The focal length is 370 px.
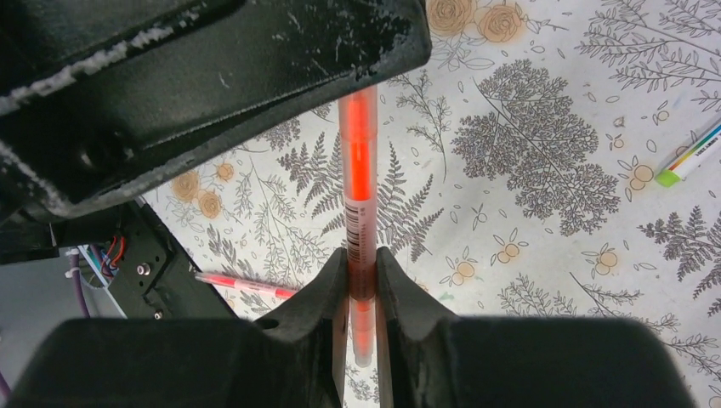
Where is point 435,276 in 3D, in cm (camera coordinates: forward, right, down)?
(29.0, 5.7, 5.4)

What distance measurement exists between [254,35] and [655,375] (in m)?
0.076

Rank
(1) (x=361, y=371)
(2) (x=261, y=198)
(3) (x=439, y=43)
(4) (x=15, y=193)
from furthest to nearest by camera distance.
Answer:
(2) (x=261, y=198)
(1) (x=361, y=371)
(3) (x=439, y=43)
(4) (x=15, y=193)

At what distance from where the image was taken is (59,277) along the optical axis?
0.479m

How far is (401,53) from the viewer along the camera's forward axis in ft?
0.235

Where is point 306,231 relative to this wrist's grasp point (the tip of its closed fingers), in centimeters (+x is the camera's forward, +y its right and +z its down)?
(18.4, -5.1, 0.3)

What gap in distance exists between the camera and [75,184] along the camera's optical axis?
73 millimetres

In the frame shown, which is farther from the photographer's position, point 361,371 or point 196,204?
point 196,204

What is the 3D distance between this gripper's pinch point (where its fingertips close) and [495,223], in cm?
15.7

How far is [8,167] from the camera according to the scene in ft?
0.216

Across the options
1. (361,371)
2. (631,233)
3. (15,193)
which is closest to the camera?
(15,193)

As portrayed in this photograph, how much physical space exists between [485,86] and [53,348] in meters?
0.285

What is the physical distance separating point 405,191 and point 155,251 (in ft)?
0.936

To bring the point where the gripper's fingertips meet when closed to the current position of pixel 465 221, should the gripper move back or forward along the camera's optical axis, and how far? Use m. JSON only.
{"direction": "forward", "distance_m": 0.131}

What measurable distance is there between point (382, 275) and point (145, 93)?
7.6 cm

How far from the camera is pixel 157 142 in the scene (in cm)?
8.1

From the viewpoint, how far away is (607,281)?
24.6 centimetres

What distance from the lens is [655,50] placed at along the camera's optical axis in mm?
231

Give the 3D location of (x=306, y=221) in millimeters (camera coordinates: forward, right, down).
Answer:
(333, -52, 12)

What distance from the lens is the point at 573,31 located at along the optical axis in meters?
0.248

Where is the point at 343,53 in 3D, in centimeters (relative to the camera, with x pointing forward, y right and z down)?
(7.1, -0.4, -3.0)

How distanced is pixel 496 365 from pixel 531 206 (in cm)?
25.5

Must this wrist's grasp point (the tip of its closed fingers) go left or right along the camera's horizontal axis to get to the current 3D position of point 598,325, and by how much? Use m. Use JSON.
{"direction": "right", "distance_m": 0.022}

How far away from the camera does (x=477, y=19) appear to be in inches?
10.65

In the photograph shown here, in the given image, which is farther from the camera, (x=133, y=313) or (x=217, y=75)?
(x=133, y=313)

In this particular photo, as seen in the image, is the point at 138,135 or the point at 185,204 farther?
the point at 185,204

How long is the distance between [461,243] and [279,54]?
0.236 m
